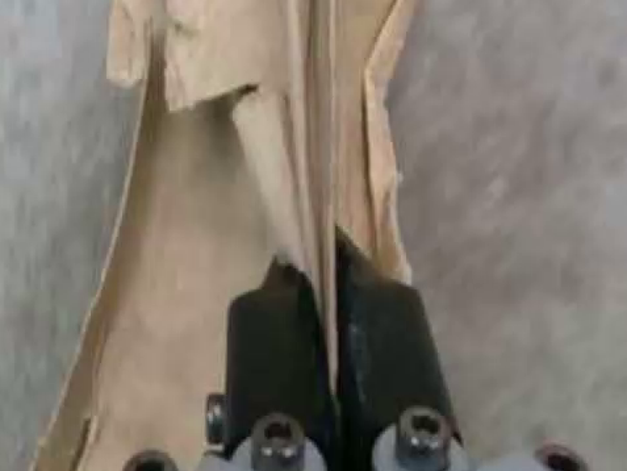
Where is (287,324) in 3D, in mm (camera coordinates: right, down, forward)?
(-5, 12, 116)

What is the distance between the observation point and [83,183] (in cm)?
17.8

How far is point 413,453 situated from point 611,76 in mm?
140

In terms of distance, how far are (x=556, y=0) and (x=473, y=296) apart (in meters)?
0.08

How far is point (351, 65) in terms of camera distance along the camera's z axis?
0.17 metres

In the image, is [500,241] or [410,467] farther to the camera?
[500,241]

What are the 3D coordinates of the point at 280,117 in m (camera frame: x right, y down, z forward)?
(-0.008, -0.019, 0.138)

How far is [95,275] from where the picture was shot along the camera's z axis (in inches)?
6.72

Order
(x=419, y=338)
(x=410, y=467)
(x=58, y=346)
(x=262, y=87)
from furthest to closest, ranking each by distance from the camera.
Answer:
(x=58, y=346) > (x=262, y=87) > (x=419, y=338) > (x=410, y=467)

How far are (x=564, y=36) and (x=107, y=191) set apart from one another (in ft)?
0.46

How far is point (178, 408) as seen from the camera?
0.508 ft

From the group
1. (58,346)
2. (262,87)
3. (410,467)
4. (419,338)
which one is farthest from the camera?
(58,346)

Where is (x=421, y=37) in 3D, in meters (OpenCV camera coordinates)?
(0.031, -0.044, 0.196)

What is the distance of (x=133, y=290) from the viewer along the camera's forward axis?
0.17 meters

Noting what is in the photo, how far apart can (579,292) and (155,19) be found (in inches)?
4.91

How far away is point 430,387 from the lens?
10.5 centimetres

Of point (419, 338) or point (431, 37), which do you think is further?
point (431, 37)

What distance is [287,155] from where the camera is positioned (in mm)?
137

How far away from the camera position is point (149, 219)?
0.17 m

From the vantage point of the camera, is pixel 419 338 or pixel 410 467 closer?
pixel 410 467

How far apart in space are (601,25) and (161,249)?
0.14 metres

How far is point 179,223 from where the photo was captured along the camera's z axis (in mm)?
164

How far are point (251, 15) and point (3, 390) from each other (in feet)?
0.32
